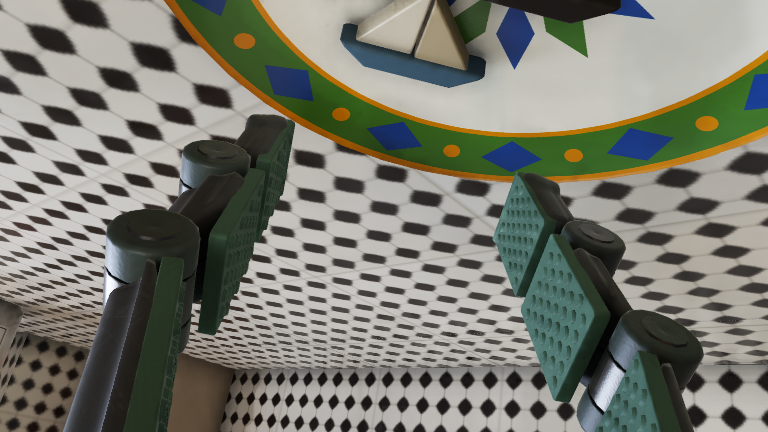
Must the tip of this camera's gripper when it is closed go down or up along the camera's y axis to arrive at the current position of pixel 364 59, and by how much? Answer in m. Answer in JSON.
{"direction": "up", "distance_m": 0.057}

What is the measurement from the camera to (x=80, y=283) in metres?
0.69

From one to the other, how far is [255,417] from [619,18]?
94.4 centimetres

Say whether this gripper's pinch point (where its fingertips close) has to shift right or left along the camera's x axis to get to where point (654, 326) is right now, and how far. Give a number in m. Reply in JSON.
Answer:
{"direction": "right", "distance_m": 0.048}

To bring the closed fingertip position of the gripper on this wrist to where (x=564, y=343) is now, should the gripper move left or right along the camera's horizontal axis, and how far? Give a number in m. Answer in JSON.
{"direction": "right", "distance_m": 0.035}

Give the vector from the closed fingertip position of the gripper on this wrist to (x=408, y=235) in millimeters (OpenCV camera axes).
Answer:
(13, 15, 253)

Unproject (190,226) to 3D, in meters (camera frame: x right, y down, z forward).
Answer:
(-0.035, 0.002, 0.112)

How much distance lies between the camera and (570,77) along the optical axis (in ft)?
0.77

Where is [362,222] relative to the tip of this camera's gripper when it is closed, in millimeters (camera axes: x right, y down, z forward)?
(-19, 6, 245)

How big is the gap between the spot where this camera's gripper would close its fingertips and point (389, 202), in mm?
211

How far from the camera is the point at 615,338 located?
0.392 ft

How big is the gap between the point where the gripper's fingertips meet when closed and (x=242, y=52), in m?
0.11

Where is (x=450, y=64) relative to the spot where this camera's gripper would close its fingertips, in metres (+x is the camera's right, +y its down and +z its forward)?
(0.021, -0.054, 0.056)

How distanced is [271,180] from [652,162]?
0.586 ft

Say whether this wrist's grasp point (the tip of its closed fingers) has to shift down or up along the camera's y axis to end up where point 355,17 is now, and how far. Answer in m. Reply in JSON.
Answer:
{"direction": "up", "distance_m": 0.071}

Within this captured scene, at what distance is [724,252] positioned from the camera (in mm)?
373

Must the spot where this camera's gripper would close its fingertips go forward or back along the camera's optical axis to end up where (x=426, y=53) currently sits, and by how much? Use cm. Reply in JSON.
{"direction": "forward", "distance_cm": 5.2}

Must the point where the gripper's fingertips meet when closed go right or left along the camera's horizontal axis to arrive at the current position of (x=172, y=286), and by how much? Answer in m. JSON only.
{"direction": "left", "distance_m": 0.038}

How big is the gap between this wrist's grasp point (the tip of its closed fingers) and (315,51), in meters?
0.10

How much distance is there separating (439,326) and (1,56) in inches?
17.76
